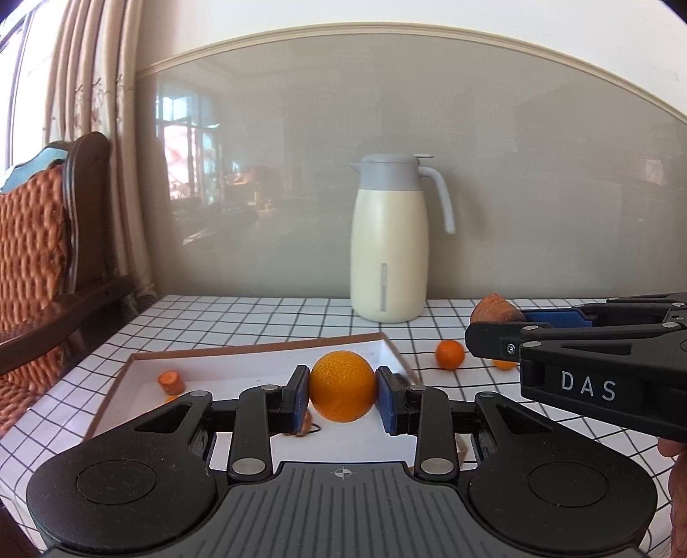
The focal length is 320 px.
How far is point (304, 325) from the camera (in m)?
0.537
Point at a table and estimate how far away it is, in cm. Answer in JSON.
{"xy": [266, 320], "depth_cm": 55.8}
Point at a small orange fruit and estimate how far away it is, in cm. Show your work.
Position in the image: (450, 355)
Opposite edges: (450, 339), (450, 371)
Size in pixels = 371 - 339 = 32 px
Physical size: about 4.1 cm
Distance = focal length * physical size / size in pixels = 320 * 4.1 / 32 = 41.0 cm
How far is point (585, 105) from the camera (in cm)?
47.6
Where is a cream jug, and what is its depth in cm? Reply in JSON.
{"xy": [390, 240], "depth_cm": 49.0}
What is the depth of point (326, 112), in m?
0.555
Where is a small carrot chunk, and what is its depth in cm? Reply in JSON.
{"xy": [171, 381], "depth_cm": 33.8}
